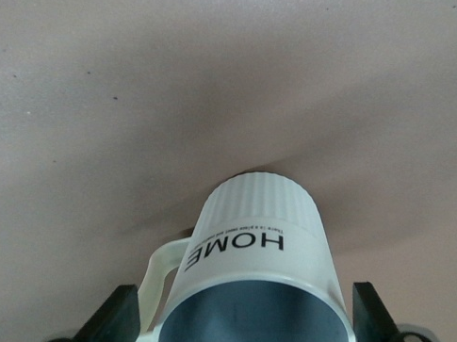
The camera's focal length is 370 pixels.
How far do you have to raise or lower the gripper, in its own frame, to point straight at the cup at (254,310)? 3.2 centimetres down
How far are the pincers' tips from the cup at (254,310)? 5.0 centimetres
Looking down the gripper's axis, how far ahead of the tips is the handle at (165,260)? 6.5 centimetres
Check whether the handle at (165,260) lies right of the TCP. nope
